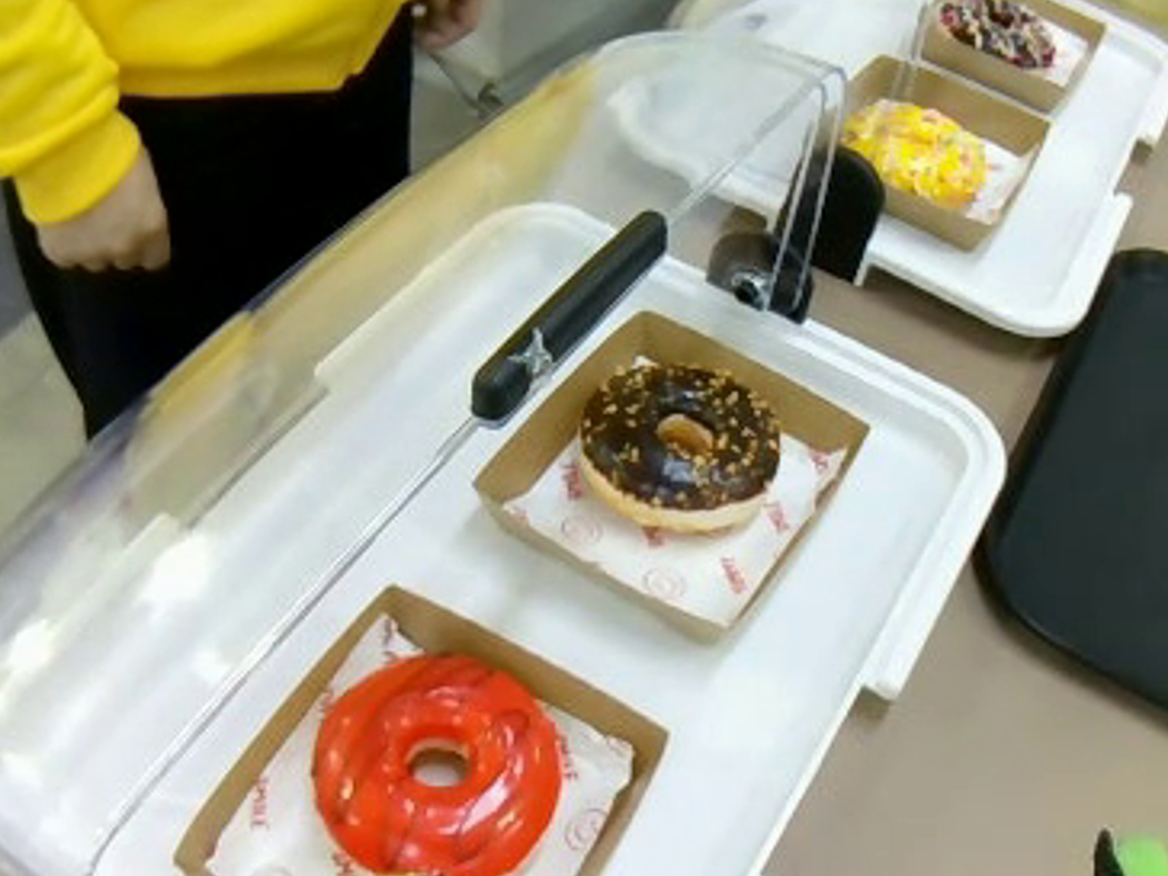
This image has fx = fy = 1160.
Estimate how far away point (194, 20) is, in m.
0.63
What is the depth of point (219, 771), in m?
0.42
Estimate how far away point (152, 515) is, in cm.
28.9
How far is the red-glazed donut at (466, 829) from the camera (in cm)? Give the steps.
Physical size ~ 8.9 cm
Edges: (319, 740), (557, 797)
Size in pixels = sqrt((557 - 319)**2 + (797 - 740)**2) = 245 px
Distance = focal length * physical size / size in pixels = 1160 * 8.9 / 245 = 42.1 cm
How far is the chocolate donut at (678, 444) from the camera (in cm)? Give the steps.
Physical size ~ 8.9 cm
Edges: (582, 441), (777, 454)
Size in pixels = sqrt((777 - 582)**2 + (454 - 441)**2) = 195 px
Distance = focal length * physical size / size in pixels = 1160 * 8.9 / 195 = 52.9 cm
